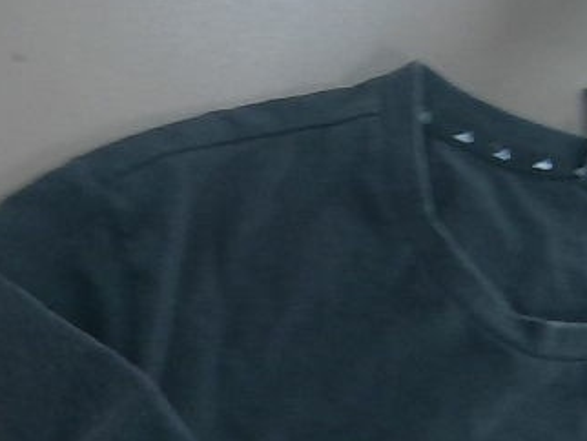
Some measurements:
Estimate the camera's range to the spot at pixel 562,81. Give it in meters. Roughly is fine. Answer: Around 0.39 meters.
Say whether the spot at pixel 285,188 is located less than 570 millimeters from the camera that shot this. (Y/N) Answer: Y.
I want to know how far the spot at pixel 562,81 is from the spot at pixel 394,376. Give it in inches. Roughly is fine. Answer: Around 6 inches.
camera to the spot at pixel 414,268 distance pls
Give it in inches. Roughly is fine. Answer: Around 13 inches.
